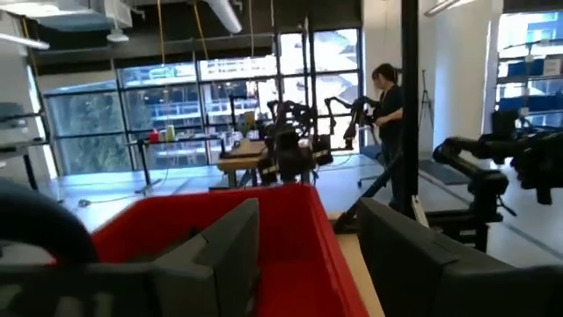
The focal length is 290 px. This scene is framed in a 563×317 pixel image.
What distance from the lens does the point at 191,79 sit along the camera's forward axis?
5134 mm

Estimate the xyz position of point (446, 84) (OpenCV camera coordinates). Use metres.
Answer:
(2.572, -1.206, 4.463)

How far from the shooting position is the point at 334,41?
16.507ft

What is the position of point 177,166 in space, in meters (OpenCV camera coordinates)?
(-1.838, 0.093, 4.925)

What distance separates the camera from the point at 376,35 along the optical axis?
4813 millimetres

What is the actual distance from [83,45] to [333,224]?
6022 mm

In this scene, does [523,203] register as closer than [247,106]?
Yes

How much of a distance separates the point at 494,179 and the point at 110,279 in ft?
3.441

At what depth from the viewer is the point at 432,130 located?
15.683ft

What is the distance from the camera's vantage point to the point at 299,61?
499.0 centimetres

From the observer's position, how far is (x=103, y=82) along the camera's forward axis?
16.860ft

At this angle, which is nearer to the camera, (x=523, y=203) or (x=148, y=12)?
(x=523, y=203)

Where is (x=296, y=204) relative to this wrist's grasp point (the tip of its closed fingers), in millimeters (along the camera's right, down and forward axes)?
(23, 88, 598)

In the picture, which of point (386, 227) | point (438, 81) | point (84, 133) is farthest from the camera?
point (84, 133)

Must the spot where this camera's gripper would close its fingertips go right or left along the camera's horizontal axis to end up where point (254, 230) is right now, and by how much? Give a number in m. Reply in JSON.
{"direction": "left", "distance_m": 0.019}

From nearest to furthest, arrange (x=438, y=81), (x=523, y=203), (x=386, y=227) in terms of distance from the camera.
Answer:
(x=386, y=227) → (x=523, y=203) → (x=438, y=81)

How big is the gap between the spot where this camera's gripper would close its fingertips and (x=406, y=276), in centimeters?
4.5

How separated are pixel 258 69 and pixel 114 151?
3081 mm

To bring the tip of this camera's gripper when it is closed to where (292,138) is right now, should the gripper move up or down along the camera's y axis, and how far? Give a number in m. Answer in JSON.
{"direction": "up", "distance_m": 0.077}

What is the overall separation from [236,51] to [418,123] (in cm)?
481.5

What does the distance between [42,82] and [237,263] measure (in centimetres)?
686.3

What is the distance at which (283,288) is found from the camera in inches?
25.06

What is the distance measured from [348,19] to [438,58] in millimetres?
1624

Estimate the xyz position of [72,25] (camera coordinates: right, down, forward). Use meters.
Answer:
(-3.443, -2.225, 4.600)

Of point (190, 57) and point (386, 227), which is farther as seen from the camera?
point (190, 57)

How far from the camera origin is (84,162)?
531.5cm

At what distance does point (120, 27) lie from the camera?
4.725 metres
